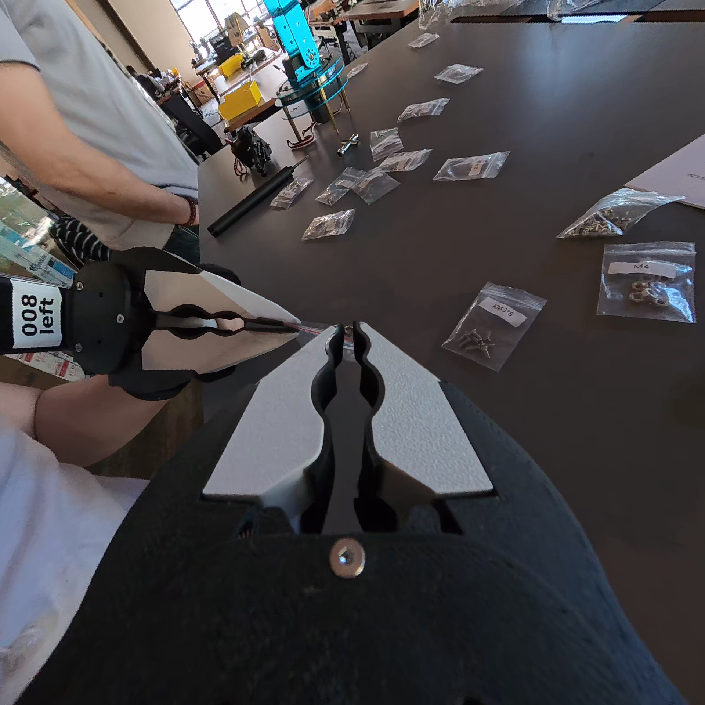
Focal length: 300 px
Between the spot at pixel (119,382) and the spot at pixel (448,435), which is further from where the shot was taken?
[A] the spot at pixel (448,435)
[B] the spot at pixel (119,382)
B

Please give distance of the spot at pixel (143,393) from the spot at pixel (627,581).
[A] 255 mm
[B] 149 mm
A

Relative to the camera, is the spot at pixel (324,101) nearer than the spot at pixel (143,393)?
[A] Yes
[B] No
B

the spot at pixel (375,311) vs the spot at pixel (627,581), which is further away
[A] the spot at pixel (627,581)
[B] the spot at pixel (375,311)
B

